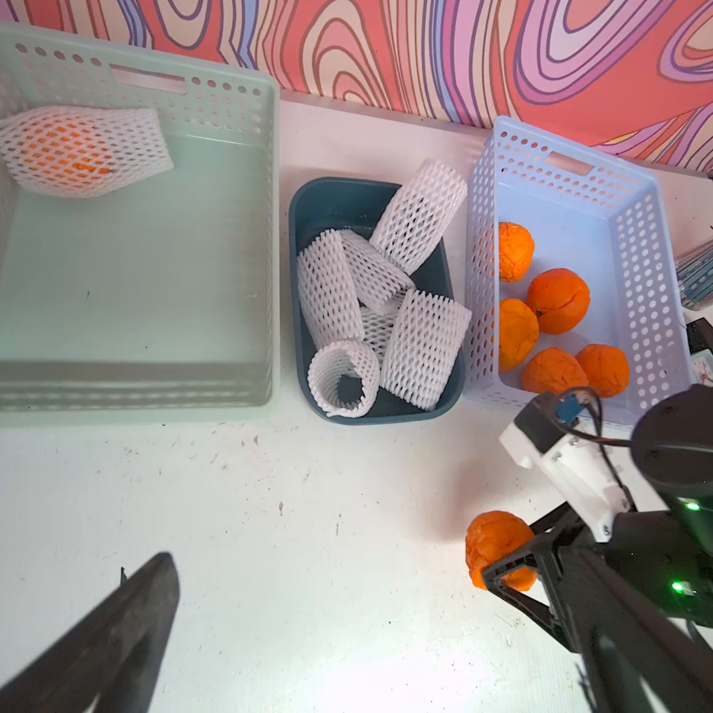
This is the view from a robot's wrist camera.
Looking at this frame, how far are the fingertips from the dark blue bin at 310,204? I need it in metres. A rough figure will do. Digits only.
0.39
